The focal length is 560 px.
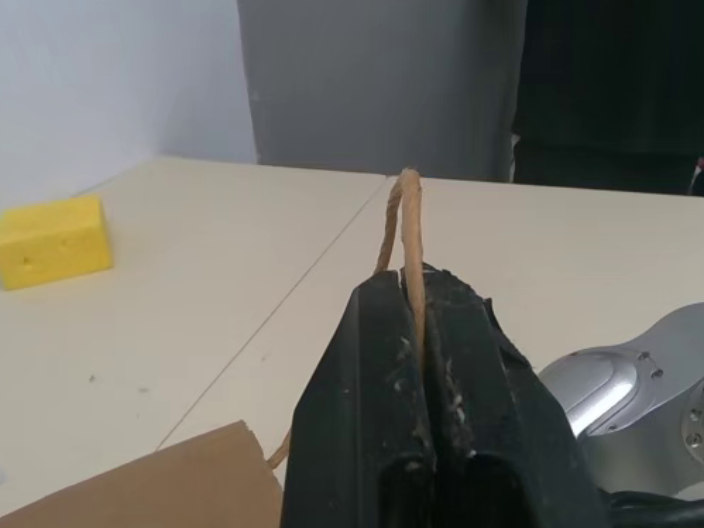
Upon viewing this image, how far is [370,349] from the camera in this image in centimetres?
6.8

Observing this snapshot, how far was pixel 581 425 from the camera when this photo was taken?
0.216m

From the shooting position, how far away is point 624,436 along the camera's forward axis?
0.213 m

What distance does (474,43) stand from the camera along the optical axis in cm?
94.4

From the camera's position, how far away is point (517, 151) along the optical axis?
94.5 cm

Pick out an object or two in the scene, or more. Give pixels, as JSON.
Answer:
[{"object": "person", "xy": [645, 31]}]

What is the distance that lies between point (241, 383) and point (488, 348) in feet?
1.146

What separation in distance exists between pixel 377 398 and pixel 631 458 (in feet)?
0.651

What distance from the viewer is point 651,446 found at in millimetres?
213

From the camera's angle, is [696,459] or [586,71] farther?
[586,71]

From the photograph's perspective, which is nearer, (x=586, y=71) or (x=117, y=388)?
(x=117, y=388)

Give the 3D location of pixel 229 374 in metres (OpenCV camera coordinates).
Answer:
(-0.088, 0.080, 0.405)

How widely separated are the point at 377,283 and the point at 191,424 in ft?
1.054

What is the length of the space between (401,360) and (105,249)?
1.777 ft

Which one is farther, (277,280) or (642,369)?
(277,280)

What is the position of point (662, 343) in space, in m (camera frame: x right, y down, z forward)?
(0.128, 0.033, 0.227)

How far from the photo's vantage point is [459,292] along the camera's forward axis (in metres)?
0.078

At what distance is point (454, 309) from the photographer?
0.246 feet
